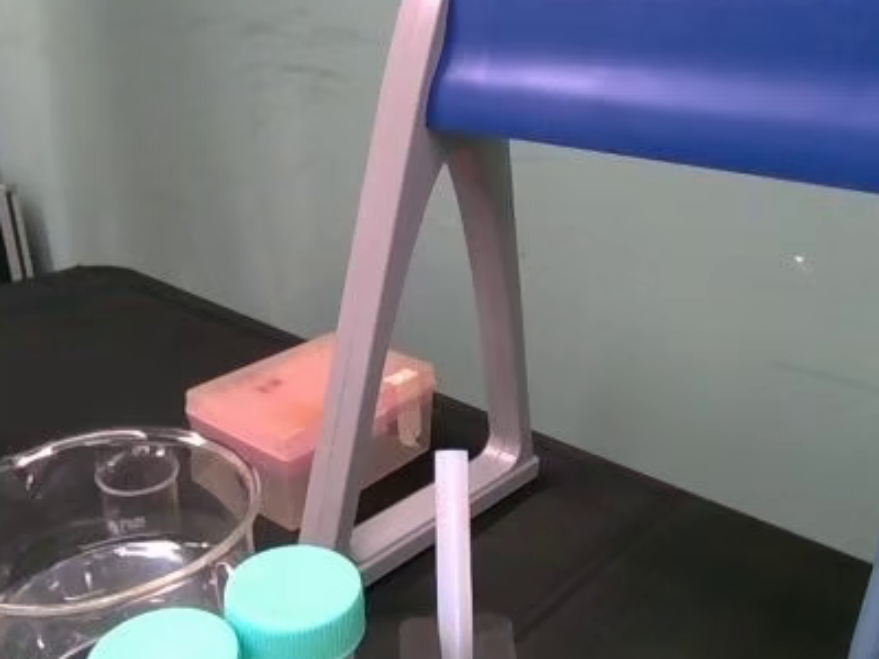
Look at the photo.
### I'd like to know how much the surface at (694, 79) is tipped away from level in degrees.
75

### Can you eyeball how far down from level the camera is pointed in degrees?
23

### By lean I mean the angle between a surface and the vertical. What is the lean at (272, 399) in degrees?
88

